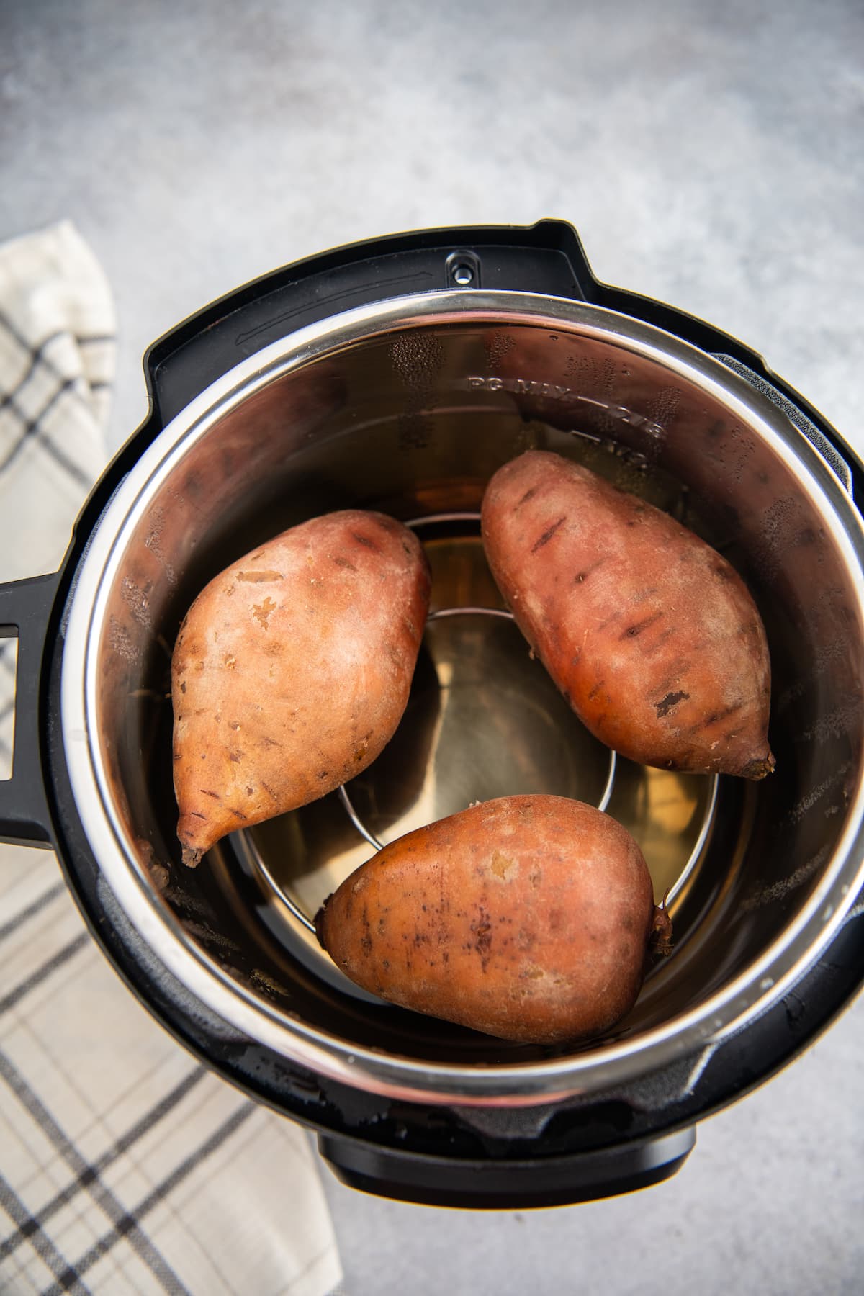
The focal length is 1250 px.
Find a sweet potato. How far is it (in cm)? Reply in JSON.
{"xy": [293, 672], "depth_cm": 41.0}
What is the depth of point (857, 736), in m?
0.401
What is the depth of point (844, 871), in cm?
36.6
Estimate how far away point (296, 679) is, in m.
0.410
